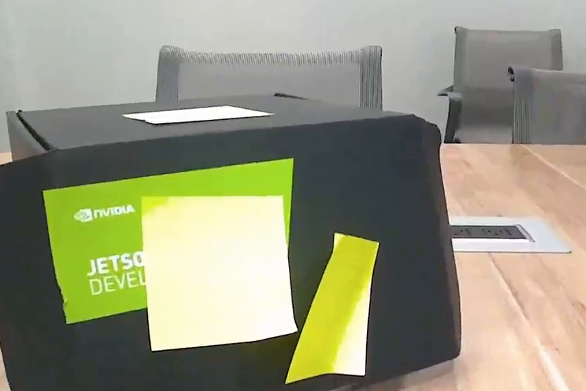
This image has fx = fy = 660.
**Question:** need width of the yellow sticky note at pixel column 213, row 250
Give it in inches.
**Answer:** 2.9 inches

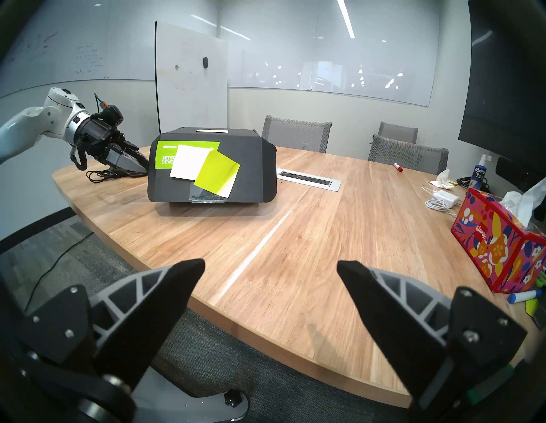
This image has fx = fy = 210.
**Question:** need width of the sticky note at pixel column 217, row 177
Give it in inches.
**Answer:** 2.9 inches

